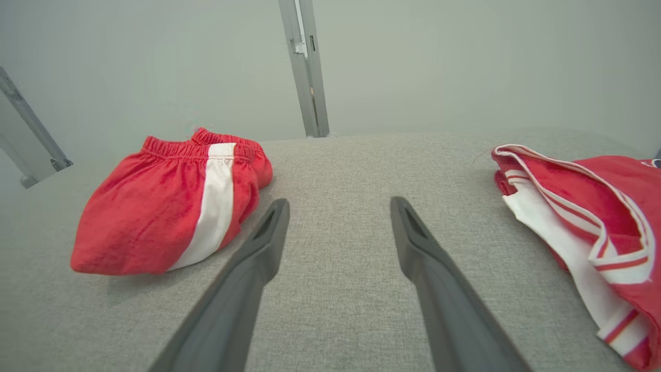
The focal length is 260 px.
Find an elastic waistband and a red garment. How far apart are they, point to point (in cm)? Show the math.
Elastic waistband: at (163, 149), depth ≈ 24.3 cm
Red garment: at (205, 137), depth ≈ 26.5 cm
Difference across the image ≈ 3.4 cm
Depth difference = 26.5 − 24.3 = 2.2 cm
Distance = √(difference across the image² + depth difference²) = √(3.4² + 2.2²) = 4.0 cm
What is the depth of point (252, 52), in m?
0.66
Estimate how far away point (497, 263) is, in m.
0.20
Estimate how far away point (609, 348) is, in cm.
14.4
